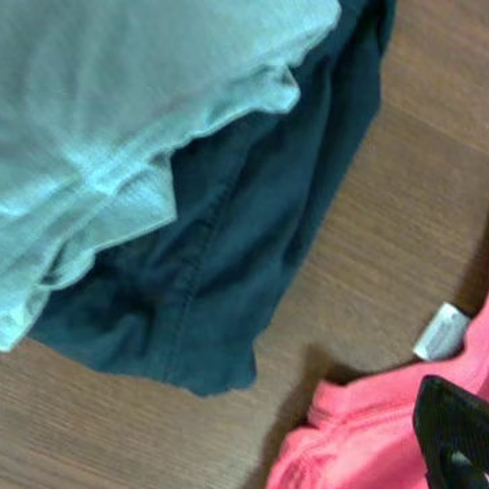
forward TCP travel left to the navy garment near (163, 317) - 8.8 cm
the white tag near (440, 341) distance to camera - 24.4 cm
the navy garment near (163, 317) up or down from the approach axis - Down
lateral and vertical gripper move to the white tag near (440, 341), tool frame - Right: 13.1 cm, down: 8.3 cm
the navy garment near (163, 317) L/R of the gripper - Left
